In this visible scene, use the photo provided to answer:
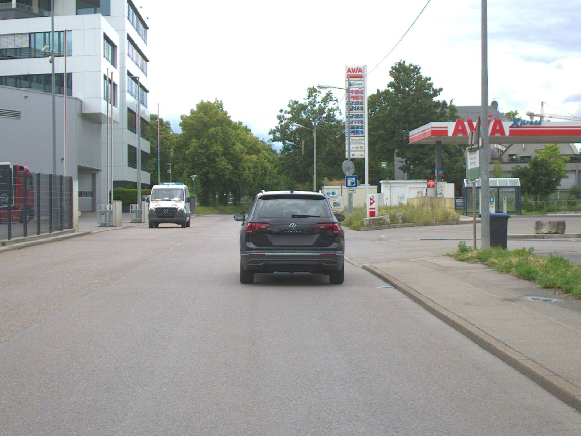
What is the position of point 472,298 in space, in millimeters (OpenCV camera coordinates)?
(2629, 1160, 17977)

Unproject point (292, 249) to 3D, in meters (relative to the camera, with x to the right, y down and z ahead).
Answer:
(0.02, 0.51, 20.37)

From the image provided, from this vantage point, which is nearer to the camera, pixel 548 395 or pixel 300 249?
pixel 548 395

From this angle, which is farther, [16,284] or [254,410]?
[16,284]

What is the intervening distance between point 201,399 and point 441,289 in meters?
10.4

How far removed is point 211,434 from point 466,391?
9.05 feet

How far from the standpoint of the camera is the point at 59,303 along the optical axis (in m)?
17.6

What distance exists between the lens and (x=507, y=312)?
15.8m

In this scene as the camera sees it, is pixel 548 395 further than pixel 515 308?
No

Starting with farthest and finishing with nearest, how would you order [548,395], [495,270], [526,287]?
1. [495,270]
2. [526,287]
3. [548,395]

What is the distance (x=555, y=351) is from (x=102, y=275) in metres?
13.8

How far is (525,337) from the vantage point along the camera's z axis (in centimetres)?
1308

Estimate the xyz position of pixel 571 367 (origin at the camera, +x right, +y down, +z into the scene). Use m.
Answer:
(2.47, 1.30, 10.96)

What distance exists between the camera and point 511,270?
22.8 m

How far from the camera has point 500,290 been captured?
19.1 m

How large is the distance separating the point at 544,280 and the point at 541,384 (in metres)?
9.94

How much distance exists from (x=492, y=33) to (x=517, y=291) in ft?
31.6

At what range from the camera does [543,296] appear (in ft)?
59.5

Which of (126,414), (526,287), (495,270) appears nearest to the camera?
(126,414)

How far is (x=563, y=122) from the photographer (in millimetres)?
71888

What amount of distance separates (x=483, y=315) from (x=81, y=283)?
9009 mm

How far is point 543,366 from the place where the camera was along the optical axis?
1101 cm

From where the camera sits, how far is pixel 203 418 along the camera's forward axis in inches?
340
